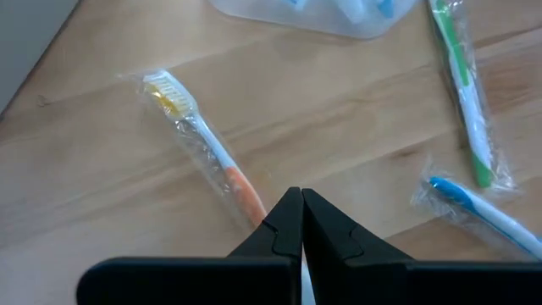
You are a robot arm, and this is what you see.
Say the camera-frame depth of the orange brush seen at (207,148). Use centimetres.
~15.2 cm.
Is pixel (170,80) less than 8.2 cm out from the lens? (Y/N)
N.
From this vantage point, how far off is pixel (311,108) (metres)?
~0.161 m.
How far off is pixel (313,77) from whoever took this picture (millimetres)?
~164 mm.
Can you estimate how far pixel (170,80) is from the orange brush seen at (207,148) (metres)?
~0.044 m.
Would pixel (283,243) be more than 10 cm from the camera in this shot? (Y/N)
N.
